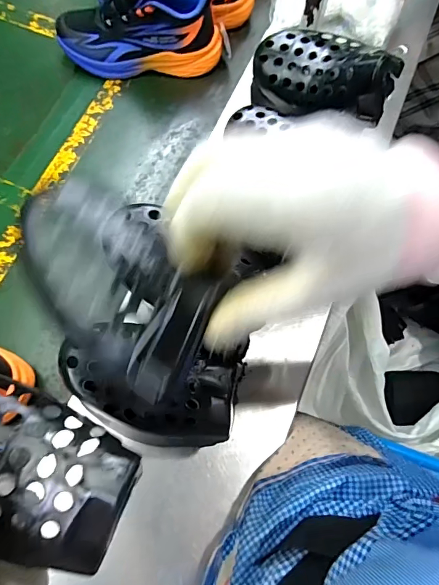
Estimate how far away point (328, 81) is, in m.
0.36
